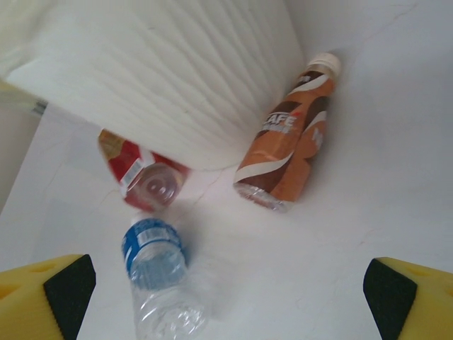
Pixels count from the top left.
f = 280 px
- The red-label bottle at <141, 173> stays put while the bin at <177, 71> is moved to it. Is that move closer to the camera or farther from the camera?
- farther
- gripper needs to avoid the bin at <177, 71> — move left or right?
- right
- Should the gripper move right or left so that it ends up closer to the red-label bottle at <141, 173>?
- left
